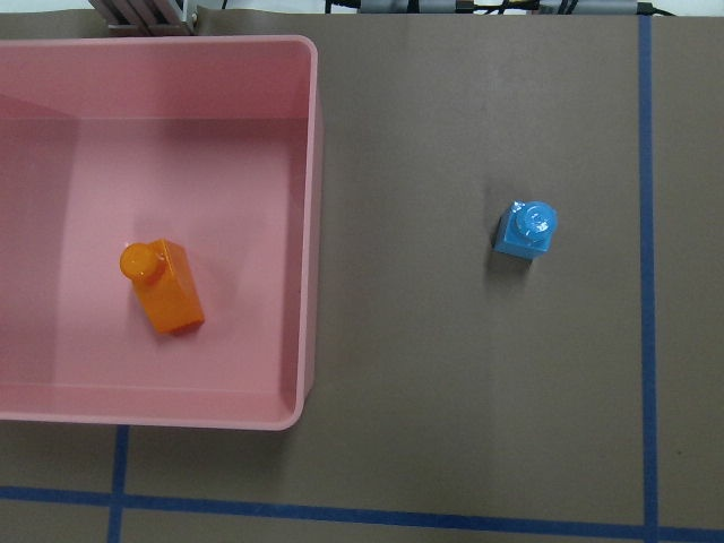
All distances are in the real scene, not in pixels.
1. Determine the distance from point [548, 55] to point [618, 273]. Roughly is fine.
Roughly 185 millimeters
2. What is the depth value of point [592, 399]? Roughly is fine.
Roughly 387 millimeters
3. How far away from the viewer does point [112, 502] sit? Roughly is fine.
Roughly 392 millimeters
